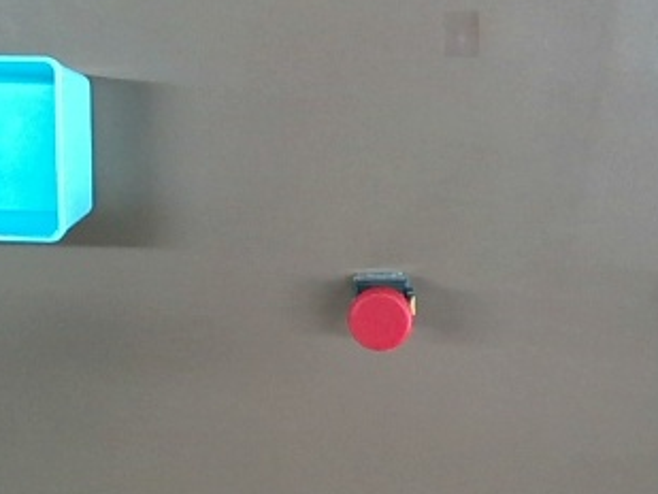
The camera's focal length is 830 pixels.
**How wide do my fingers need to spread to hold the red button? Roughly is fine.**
4 centimeters

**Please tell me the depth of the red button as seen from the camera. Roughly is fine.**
49 centimeters

